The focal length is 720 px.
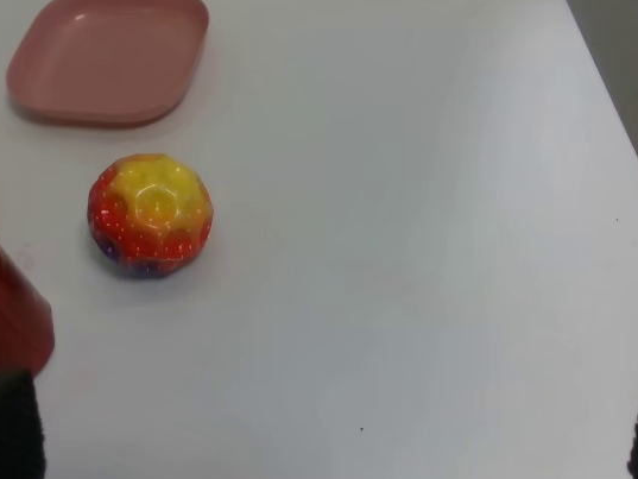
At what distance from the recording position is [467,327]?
0.41 metres

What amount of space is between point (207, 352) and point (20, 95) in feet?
0.83

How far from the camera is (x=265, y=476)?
0.37 metres

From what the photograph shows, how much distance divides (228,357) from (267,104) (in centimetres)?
20.1

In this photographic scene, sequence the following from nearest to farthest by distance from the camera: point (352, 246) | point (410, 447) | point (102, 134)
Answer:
1. point (410, 447)
2. point (352, 246)
3. point (102, 134)

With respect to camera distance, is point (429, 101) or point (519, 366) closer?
point (519, 366)

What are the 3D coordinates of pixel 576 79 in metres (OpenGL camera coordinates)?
(0.184, 0.115, -0.519)

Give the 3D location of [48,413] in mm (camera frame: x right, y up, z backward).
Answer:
(-145, -93, -393)

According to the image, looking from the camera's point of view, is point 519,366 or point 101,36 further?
point 101,36

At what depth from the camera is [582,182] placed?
0.46 metres

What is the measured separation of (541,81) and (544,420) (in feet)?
0.84

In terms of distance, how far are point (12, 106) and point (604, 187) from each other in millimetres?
416

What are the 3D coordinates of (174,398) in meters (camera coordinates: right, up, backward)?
(-0.078, -0.086, -0.393)

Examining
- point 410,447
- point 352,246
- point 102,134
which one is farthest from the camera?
point 102,134

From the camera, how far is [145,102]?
52.6 cm

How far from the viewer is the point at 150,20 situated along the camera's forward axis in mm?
577

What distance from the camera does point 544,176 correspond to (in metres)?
0.47

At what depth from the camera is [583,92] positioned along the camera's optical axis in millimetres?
510

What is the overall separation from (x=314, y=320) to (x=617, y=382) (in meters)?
0.17

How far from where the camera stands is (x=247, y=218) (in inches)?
18.19

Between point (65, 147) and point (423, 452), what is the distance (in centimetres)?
31.7

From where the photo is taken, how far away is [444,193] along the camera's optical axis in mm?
464

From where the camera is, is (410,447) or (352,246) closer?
(410,447)
